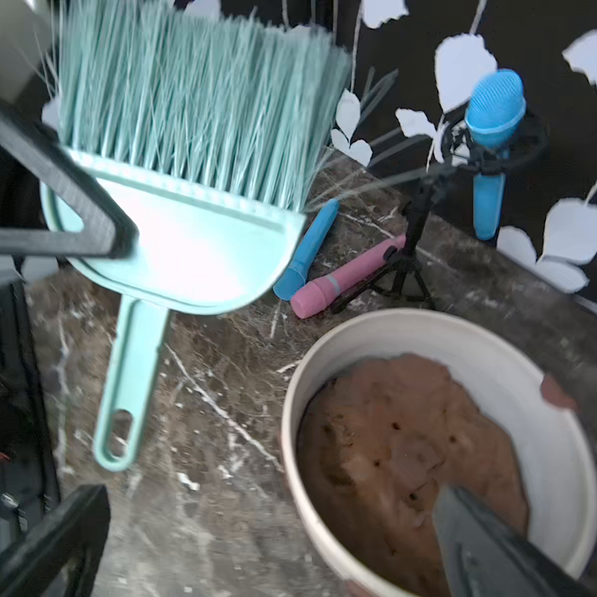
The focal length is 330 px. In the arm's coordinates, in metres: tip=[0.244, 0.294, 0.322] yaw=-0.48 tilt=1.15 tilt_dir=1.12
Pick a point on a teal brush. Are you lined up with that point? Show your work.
Teal brush: at (197, 104)
Spot straight below the gripper: (291, 569)
Error right in the image: about -0.027 m
Error up in the image: about 0.123 m
Image right, in the arm's axes = (cos(yaw), sin(yaw)) = (cos(-0.48), sin(-0.48)) = (0.887, -0.462)
Image up, in the arm's axes = (-sin(yaw), cos(yaw)) = (0.462, 0.887)
Move = error right * image right + error up * image up = -0.027 * (0.887, -0.462) + 0.123 * (0.462, 0.887) = (0.033, 0.122) m
New position = tip + move = (0.244, 0.294) + (0.033, 0.122) = (0.277, 0.416) m
Length of the move = sqrt(0.033^2 + 0.122^2) = 0.126 m
Lined up (within 0.02 m)? 0.126 >= 0.02, so no
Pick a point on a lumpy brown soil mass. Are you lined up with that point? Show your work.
Lumpy brown soil mass: at (396, 434)
Spot straight below the gripper: (291, 569)
Error right in the image: about 0.097 m
Error up in the image: about 0.084 m
Image right, in the arm's axes = (cos(yaw), sin(yaw)) = (cos(-0.48), sin(-0.48)) = (0.887, -0.462)
Image up, in the arm's axes = (-sin(yaw), cos(yaw)) = (0.462, 0.887)
Move = error right * image right + error up * image up = 0.097 * (0.887, -0.462) + 0.084 * (0.462, 0.887) = (0.125, 0.030) m
New position = tip + move = (0.244, 0.294) + (0.125, 0.030) = (0.369, 0.324) m
Length of the move = sqrt(0.125^2 + 0.030^2) = 0.129 m
Lined up (within 0.02 m)? 0.129 >= 0.02, so no
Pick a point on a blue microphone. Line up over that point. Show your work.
Blue microphone: at (498, 106)
Spot straight below the gripper: (291, 569)
Error right in the image: about 0.213 m
Error up in the image: about 0.317 m
Image right, in the arm's axes = (cos(yaw), sin(yaw)) = (cos(-0.48), sin(-0.48)) = (0.887, -0.462)
Image up, in the arm's axes = (-sin(yaw), cos(yaw)) = (0.462, 0.887)
Move = error right * image right + error up * image up = 0.213 * (0.887, -0.462) + 0.317 * (0.462, 0.887) = (0.335, 0.183) m
New position = tip + move = (0.244, 0.294) + (0.335, 0.183) = (0.579, 0.477) m
Length of the move = sqrt(0.335^2 + 0.183^2) = 0.382 m
Lined up already (within 0.02 m)? 0.382 >= 0.02, so no
